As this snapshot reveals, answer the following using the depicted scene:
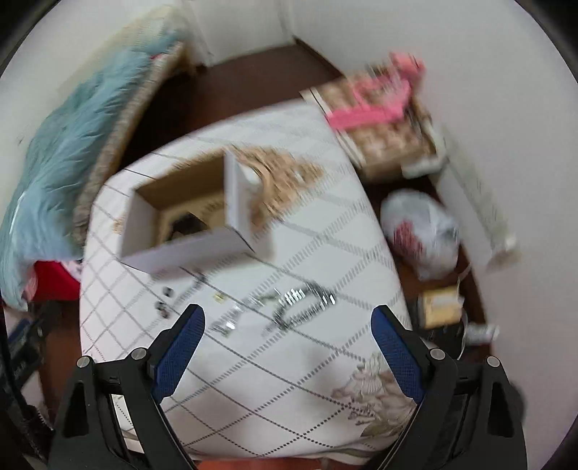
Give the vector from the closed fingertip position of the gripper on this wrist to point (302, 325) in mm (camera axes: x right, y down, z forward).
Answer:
(15, 51, 106)

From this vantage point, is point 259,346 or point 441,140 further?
point 441,140

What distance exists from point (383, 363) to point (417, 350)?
168mm

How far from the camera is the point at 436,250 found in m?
0.506

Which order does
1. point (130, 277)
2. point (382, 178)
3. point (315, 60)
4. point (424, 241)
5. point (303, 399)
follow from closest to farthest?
1. point (303, 399)
2. point (130, 277)
3. point (424, 241)
4. point (382, 178)
5. point (315, 60)

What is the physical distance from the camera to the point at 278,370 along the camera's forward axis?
0.720 ft

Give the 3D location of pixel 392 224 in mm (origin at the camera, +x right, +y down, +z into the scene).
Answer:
(302, -61, 594)

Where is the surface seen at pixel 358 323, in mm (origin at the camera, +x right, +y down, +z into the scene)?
(77, 85, 225)

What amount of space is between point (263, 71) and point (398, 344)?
6.080 feet

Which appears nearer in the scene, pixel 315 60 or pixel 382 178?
pixel 382 178

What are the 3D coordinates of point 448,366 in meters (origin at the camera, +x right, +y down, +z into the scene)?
(0.059, 0.044, 0.057)

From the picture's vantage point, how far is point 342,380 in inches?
8.04

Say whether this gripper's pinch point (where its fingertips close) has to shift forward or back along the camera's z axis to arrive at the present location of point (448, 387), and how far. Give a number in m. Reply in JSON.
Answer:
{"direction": "back", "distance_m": 0.082}

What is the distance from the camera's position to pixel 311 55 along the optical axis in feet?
4.396

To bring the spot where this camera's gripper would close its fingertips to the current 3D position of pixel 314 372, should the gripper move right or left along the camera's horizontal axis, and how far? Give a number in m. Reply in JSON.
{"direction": "right", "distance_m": 0.027}

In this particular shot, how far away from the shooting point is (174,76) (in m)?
1.560

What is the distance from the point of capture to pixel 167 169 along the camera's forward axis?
0.374 metres

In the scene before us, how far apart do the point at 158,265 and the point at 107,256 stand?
0.180 metres

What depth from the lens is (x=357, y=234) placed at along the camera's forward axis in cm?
26.3

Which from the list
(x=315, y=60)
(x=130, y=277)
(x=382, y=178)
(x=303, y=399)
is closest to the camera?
(x=303, y=399)

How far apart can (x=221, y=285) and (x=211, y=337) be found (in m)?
0.067

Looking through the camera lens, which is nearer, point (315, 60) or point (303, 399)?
point (303, 399)

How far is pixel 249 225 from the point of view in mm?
283

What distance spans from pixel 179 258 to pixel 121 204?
263mm

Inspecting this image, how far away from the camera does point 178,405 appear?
0.213 metres

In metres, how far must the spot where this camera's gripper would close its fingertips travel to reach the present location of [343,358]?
0.133

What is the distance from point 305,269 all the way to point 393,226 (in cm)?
43.8
